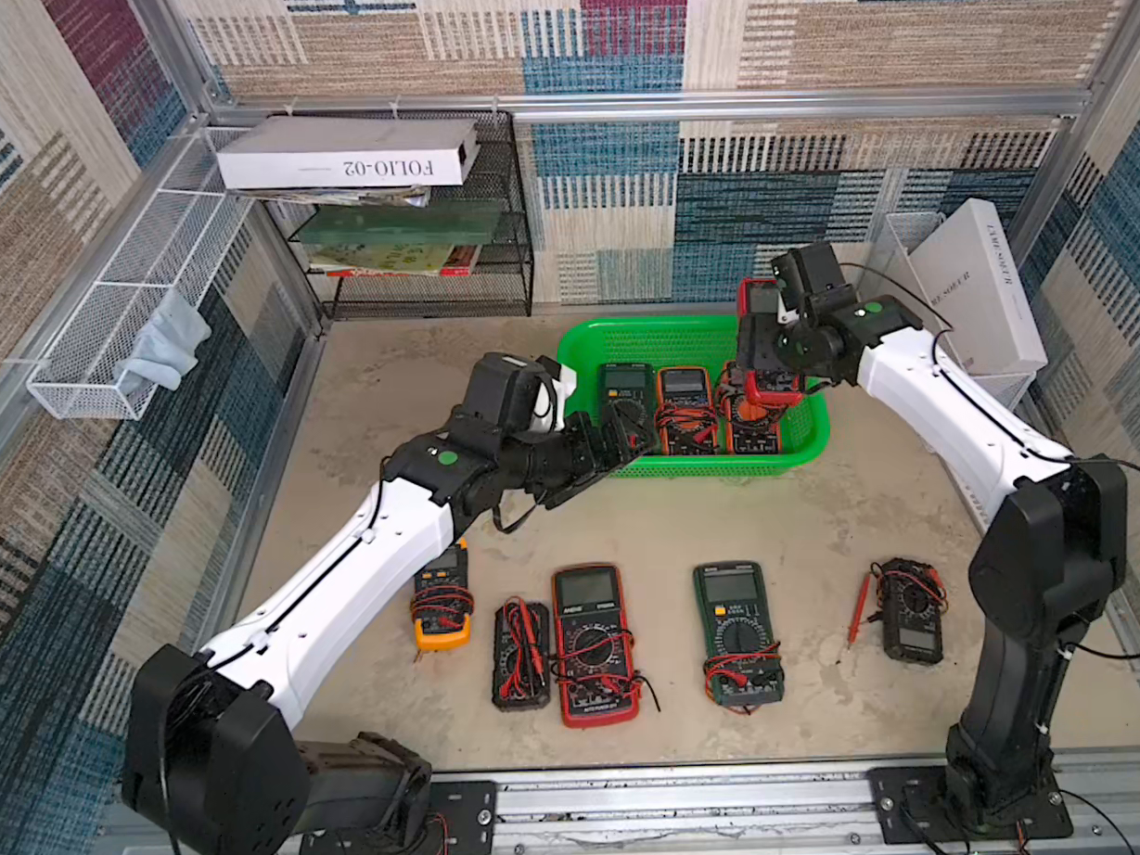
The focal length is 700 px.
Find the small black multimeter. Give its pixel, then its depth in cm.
(895, 644), 83.3 cm
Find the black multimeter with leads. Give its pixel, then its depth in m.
(520, 630), 0.839 m
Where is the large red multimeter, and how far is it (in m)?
(595, 662), 0.821 m
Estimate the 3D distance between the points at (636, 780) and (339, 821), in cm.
33.9
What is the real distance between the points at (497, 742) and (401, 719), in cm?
11.9
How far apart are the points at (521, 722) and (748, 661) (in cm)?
27.2
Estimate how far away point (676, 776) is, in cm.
78.5
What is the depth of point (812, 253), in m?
0.70
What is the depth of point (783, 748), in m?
0.80
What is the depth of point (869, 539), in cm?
95.7
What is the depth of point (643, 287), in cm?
125.1
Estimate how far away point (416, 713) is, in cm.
82.2
